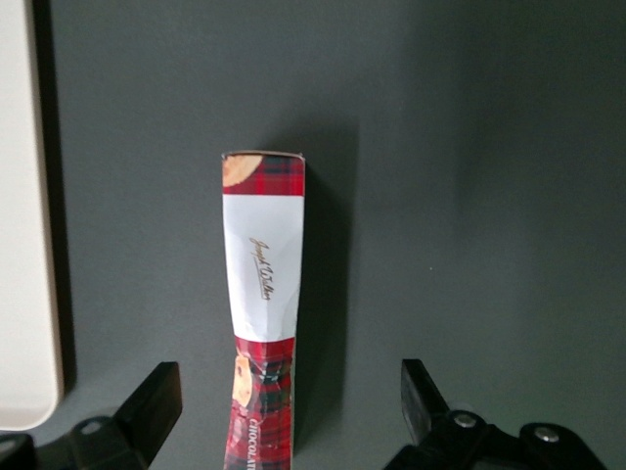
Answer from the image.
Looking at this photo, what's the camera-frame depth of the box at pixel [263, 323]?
18.9 cm
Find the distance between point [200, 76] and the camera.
24.9 cm
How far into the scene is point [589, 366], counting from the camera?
28.0 cm
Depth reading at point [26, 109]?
25.2 cm
